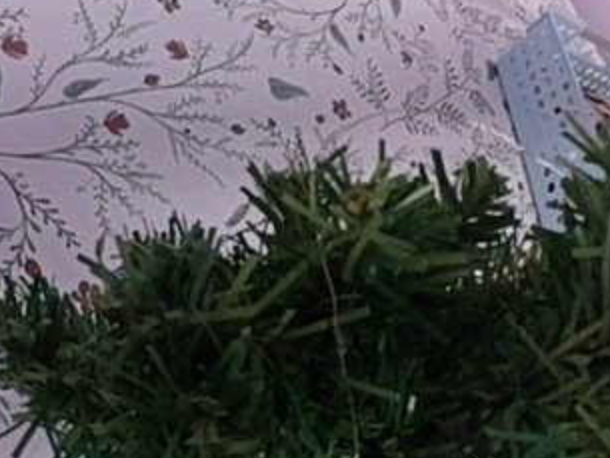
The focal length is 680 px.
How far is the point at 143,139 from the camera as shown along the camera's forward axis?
0.38 meters

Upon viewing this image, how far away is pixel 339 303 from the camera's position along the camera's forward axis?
0.432 feet

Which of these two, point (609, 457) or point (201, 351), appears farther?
point (201, 351)

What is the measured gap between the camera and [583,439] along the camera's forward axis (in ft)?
0.34

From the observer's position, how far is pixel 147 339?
11.8 cm

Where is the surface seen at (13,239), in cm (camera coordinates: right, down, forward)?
(-14.3, 0.6, 31.4)

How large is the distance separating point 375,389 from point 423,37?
1.626 feet

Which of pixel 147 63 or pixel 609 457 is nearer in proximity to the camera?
pixel 609 457

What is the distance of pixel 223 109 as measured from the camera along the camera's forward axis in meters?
0.42

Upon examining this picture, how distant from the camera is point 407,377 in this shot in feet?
0.44

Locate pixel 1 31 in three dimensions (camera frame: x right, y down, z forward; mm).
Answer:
(-173, -111, 351)

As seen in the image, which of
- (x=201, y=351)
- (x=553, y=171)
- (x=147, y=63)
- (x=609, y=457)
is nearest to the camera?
(x=609, y=457)

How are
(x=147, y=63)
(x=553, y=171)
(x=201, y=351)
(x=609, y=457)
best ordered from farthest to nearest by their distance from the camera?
(x=553, y=171) → (x=147, y=63) → (x=201, y=351) → (x=609, y=457)

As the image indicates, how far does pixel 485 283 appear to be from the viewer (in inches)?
5.45

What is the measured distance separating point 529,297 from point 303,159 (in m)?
0.32

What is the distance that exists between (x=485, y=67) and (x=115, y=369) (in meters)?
0.56

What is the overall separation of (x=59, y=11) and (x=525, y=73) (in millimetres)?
408

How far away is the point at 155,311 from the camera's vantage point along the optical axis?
0.397 ft

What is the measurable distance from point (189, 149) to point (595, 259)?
0.986 feet

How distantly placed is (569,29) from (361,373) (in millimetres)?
564

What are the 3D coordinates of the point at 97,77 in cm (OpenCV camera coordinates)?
(-12.1, -8.8, 37.8)

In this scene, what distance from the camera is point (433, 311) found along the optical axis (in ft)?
0.45
